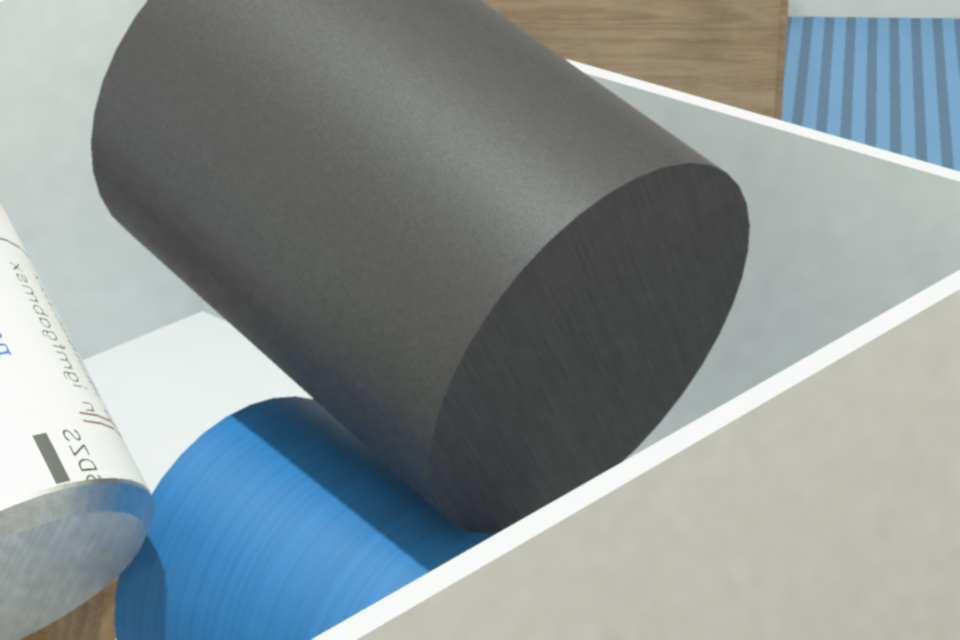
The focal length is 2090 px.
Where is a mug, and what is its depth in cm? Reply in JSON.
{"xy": [426, 231], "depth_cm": 38.4}
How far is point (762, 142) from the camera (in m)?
0.489
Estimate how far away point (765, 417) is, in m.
0.365
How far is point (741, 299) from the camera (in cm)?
51.0
